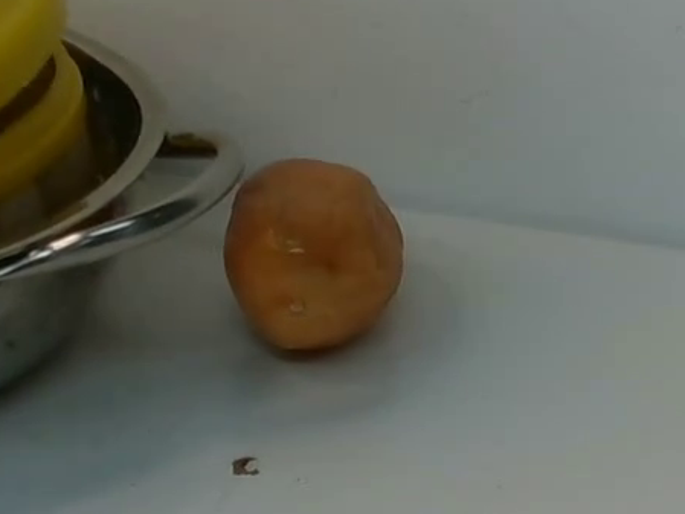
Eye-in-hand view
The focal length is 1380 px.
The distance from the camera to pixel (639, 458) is 42.4 centimeters.
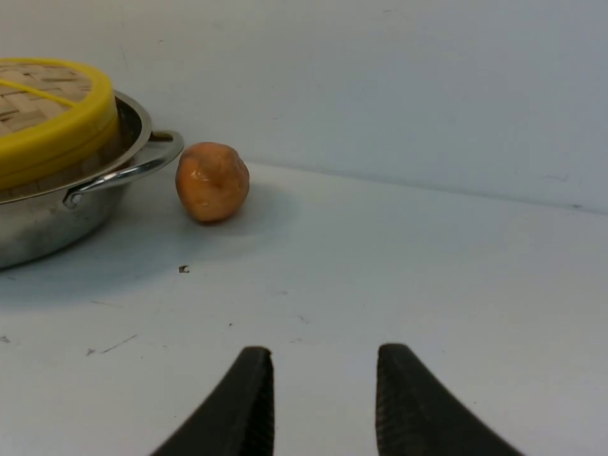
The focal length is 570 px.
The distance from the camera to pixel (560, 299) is 41.9 centimeters.
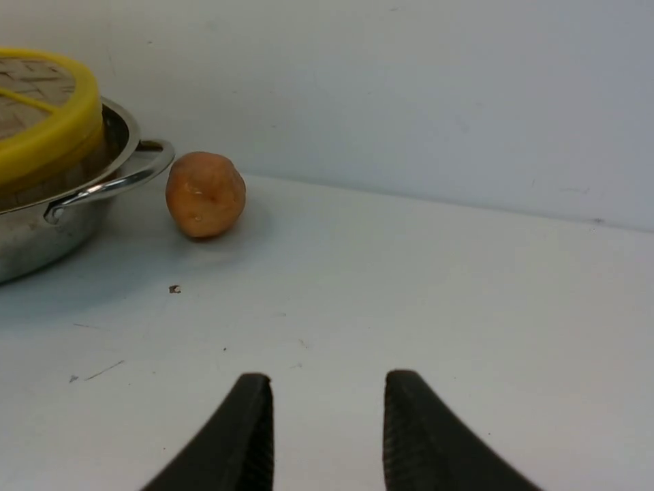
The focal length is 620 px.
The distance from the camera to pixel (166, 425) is 31.1 centimeters.
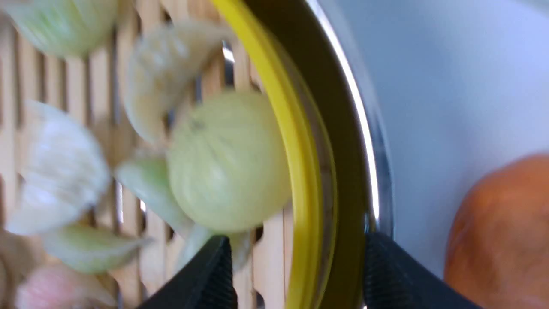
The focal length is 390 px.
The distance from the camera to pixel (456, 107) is 18.8 centimeters.
